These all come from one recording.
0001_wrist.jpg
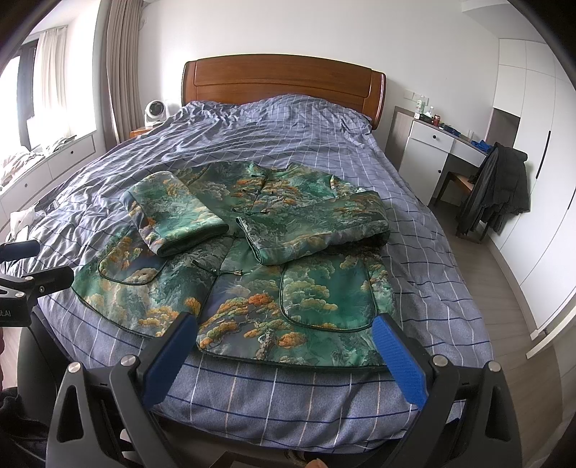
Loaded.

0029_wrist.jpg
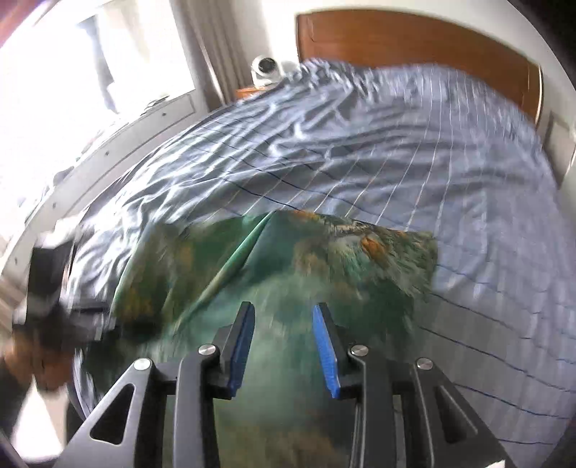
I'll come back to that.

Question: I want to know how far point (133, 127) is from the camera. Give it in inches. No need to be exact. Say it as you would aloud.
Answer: fifty-five inches

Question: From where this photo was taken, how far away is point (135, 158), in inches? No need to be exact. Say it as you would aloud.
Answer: sixty inches

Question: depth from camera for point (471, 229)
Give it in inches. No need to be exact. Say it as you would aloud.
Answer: twelve inches

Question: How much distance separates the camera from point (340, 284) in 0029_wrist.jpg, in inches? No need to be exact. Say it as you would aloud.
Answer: seven inches

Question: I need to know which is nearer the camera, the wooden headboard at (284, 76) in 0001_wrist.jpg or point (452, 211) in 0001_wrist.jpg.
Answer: the wooden headboard at (284, 76) in 0001_wrist.jpg

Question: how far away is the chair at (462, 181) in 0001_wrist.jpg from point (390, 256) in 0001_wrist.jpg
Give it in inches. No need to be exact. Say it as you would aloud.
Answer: seventy-eight inches

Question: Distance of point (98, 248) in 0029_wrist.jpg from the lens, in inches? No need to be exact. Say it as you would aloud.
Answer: sixteen inches

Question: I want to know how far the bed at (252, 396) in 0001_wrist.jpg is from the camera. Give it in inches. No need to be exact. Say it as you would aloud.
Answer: nine inches

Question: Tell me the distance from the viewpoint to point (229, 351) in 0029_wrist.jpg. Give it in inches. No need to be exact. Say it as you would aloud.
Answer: three inches

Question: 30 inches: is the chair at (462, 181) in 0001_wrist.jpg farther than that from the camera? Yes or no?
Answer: yes

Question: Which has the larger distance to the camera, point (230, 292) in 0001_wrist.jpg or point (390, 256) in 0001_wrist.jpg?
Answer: point (390, 256) in 0001_wrist.jpg

